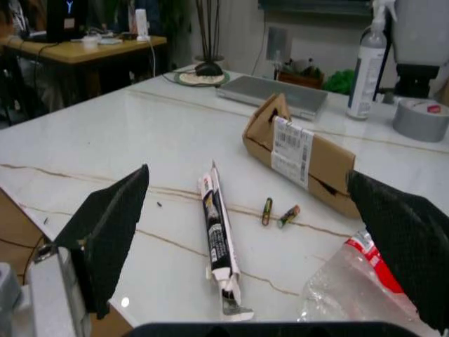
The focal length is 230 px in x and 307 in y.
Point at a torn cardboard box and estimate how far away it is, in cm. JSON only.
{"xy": [311, 161], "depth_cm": 34.7}
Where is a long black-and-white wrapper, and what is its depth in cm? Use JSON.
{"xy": [225, 270], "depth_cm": 24.2}
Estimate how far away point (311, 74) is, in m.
2.099
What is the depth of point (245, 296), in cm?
25.3
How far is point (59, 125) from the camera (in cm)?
56.3
